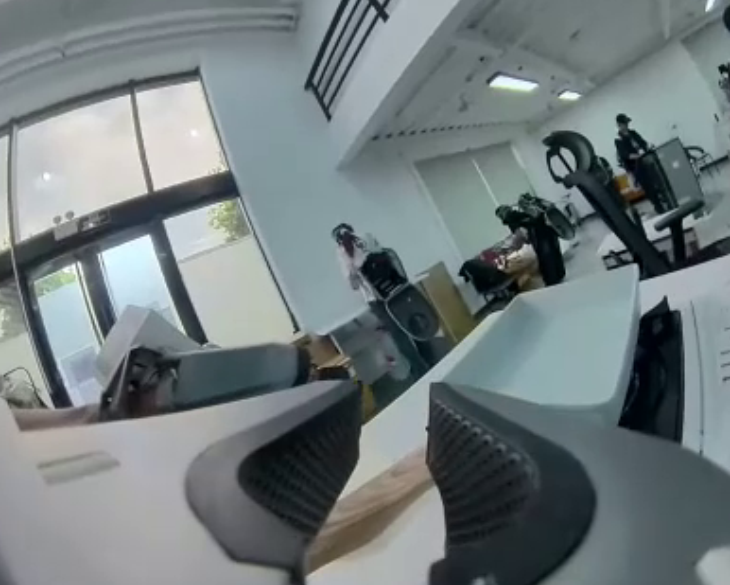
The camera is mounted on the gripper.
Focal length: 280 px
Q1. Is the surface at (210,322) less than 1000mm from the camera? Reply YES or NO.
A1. NO

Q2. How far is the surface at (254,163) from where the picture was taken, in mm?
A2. 2836

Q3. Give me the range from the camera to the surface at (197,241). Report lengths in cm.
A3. 275.1

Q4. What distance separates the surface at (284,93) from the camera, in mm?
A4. 2984

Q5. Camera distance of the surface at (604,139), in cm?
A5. 333.1

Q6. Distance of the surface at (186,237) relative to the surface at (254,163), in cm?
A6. 106.8

